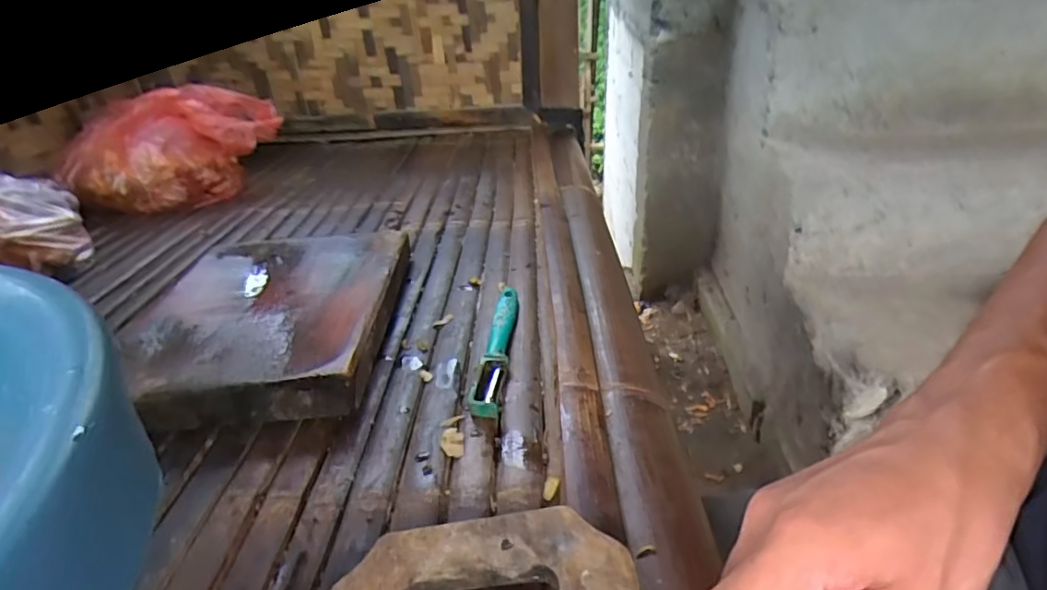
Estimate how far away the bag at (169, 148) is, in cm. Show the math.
Opposite edges: (62, 159), (281, 128)
Actual size ≈ 35.3 cm
Size in the image = √((281 - 62)² + (159 - 128)²) = 221 px
Focal length ≈ 560 px
Depth = focal length · actual size / size in the image = 560 · 35.3 / 221 = 89.4 cm
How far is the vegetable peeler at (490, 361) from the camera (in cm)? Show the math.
Opposite edges: (506, 286), (482, 418)
Actual size ≈ 11.3 cm
Size in the image = √((506 - 482)² + (418 - 286)²) = 134 px
Depth = focal length · actual size / size in the image = 560 · 11.3 / 134 = 47.2 cm
